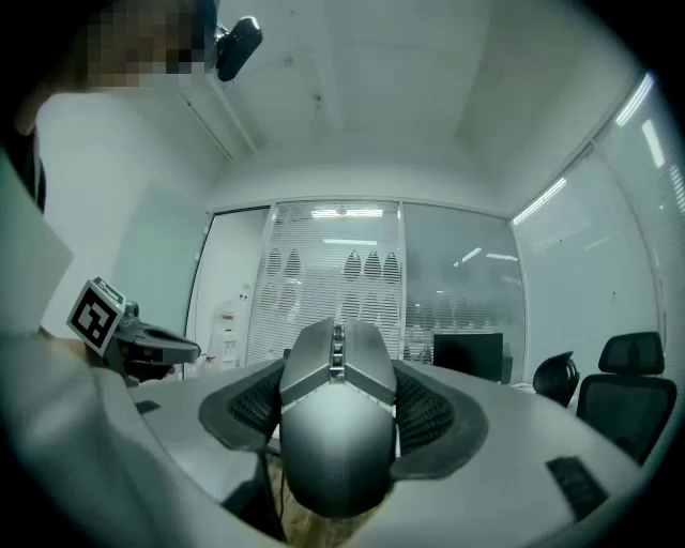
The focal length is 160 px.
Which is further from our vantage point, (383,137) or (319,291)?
(383,137)

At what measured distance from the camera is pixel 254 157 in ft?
5.844

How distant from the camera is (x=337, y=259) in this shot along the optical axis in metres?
1.336

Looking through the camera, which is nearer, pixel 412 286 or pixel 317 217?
pixel 412 286

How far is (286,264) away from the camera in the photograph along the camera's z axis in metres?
1.375

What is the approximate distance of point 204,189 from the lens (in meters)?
1.631

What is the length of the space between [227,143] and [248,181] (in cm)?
74.8

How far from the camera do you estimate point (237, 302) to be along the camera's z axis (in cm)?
146.4

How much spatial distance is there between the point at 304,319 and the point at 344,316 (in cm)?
31.6

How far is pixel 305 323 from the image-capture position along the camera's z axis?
122.4 centimetres

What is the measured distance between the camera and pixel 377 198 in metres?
1.374

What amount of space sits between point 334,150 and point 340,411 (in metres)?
2.187

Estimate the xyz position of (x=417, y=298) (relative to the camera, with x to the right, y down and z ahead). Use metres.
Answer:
(0.572, 0.159, 1.157)

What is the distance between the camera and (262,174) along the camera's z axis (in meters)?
1.649

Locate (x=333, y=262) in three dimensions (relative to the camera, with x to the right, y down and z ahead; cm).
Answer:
(-7.8, -12.0, 133.5)

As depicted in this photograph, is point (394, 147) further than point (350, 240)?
Yes

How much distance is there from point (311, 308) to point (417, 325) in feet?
2.697

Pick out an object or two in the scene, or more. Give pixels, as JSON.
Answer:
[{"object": "grey mouse", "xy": [336, 428]}]
